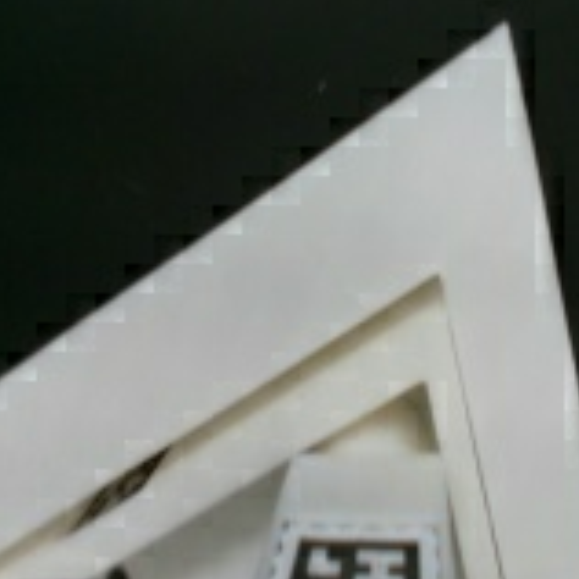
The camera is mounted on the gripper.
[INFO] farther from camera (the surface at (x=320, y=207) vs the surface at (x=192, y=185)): The surface at (x=192, y=185).
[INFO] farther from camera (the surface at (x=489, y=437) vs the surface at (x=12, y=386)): The surface at (x=12, y=386).
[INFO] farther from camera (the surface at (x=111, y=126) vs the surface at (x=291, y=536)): The surface at (x=111, y=126).
